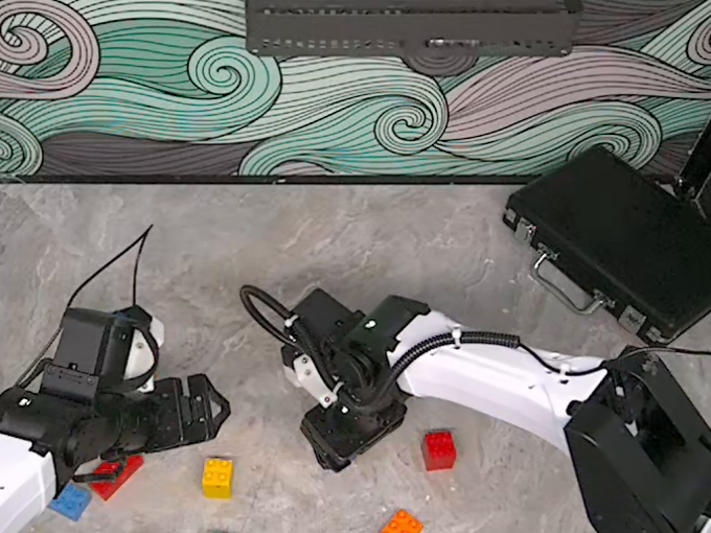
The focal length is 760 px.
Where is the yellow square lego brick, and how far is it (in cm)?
(219, 476), 88.0 cm
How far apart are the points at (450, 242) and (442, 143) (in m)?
0.181
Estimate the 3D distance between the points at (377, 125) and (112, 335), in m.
0.682
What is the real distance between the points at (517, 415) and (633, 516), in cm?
10.1
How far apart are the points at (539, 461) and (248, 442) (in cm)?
35.9
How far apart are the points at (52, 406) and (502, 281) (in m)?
0.720
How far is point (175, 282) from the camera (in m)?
1.113
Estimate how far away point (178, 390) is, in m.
0.737
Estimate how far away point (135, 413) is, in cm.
70.8
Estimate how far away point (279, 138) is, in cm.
121.9
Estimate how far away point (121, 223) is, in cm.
119.1
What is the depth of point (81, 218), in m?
1.194
